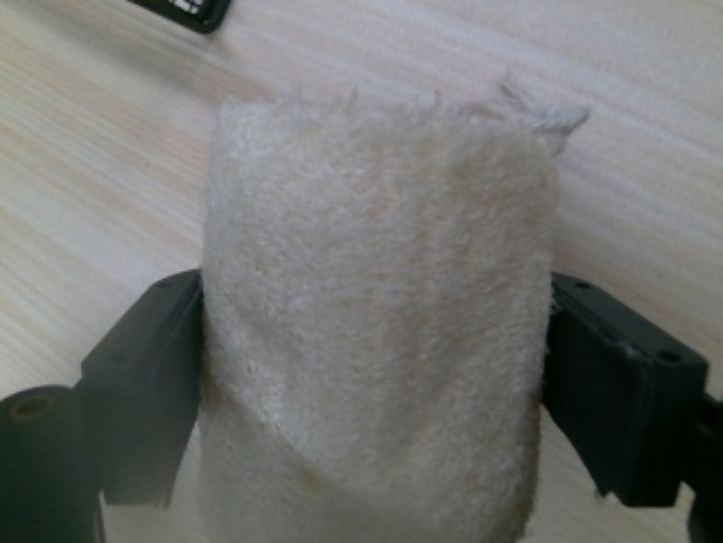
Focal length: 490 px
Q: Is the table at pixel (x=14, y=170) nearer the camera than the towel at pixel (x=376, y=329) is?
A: No.
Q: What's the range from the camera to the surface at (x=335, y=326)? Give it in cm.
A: 7.0 centimeters.
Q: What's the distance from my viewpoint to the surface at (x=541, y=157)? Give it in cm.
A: 7.4 centimeters.
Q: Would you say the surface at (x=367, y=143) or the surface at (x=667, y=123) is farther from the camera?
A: The surface at (x=667, y=123).
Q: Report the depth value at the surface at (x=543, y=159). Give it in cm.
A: 7.4 centimeters.
